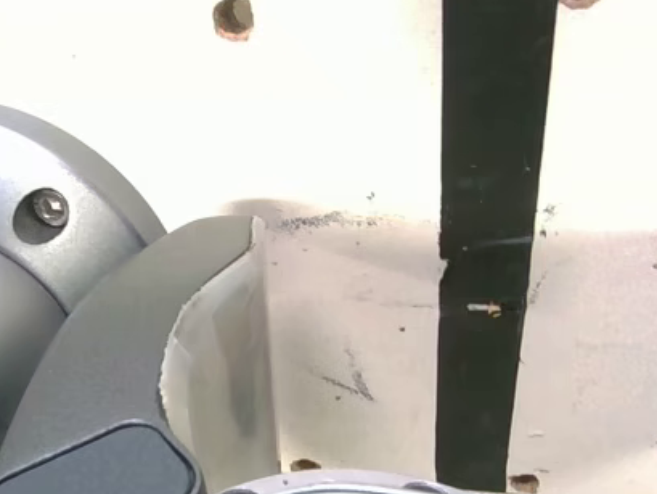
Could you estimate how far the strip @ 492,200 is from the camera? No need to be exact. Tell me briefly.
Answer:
The estimated depth of the strip @ 492,200 from the camera is 6 in.
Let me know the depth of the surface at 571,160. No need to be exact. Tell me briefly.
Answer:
The estimated depth of the surface at 571,160 from the camera is 5 in.
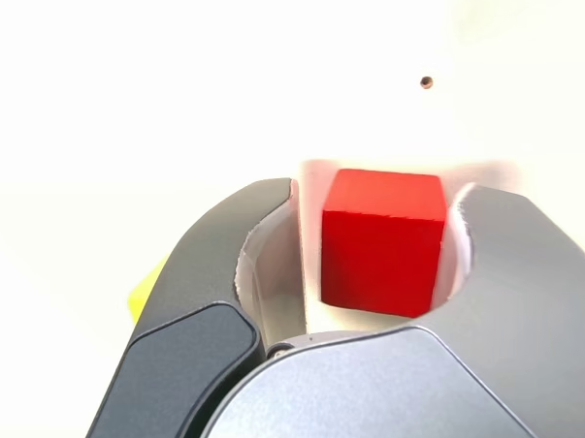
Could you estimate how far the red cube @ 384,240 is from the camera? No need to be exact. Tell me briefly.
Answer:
The estimated depth of the red cube @ 384,240 from the camera is 5 in.
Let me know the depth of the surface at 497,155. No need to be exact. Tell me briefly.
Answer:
The estimated depth of the surface at 497,155 from the camera is 5 in.
